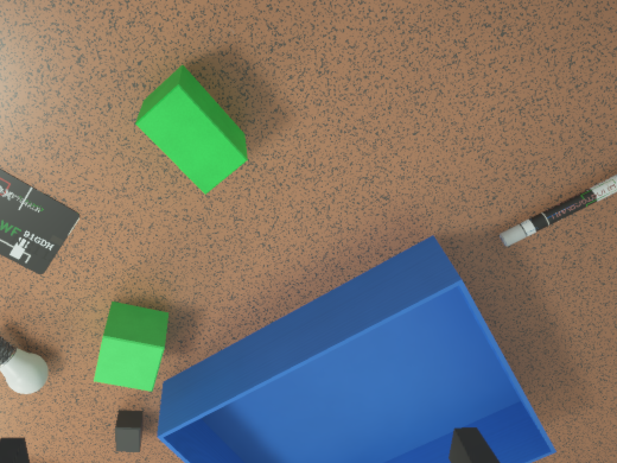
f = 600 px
Left/right offset of the cube at pixel (132, 347) with respect to the end effector?
Left: 6.5 cm
Left/right offset of the block at pixel (128, 431) with respect to the end effector?
Left: 8.0 cm
Left/right offset of the bulb with respect to the end effector?
Left: 14.7 cm
